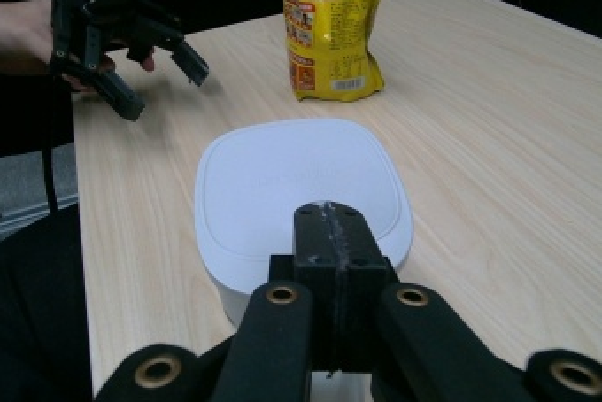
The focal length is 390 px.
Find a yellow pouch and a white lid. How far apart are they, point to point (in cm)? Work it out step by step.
Yellow pouch: at (330, 16), depth ≈ 32.8 cm
White lid: at (280, 165), depth ≈ 16.6 cm
Difference across the image ≈ 14.9 cm
Depth difference = 32.8 - 16.6 = 16.2 cm
Distance = √(difference across the image² + depth difference²) = √(14.9² + 16.2²) = 22.0 cm
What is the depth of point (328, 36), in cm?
34.0
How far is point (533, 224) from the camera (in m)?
0.265
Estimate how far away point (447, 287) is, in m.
0.234
